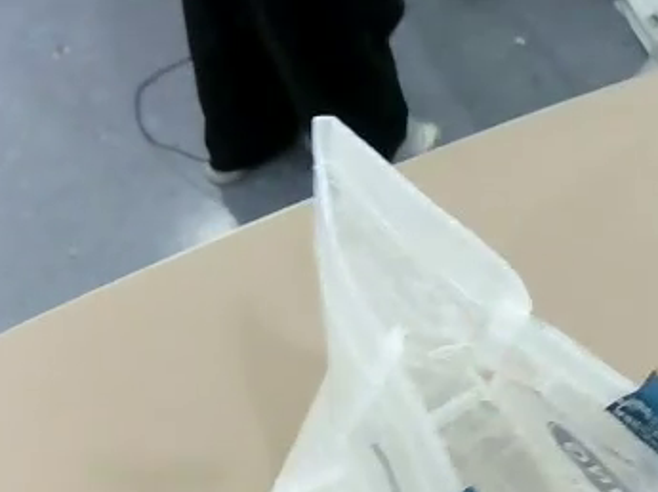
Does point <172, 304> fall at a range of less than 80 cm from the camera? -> Yep.
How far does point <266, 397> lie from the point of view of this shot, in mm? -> 464 mm from the camera.
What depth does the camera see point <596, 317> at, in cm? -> Close to 49.3 cm.
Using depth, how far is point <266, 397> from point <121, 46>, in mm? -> I'd say 1591 mm.
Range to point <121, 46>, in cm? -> 180.9 cm.
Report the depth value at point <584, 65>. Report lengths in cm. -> Maybe 185.7 cm.
